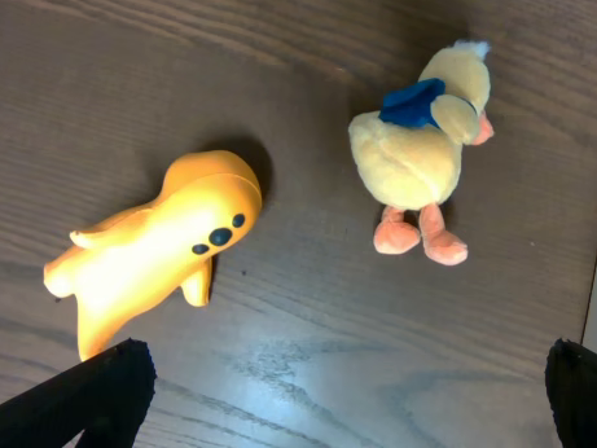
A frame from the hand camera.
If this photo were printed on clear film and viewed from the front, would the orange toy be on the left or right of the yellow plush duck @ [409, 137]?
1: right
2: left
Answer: 2
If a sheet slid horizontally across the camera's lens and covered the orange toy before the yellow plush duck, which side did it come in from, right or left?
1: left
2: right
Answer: 1
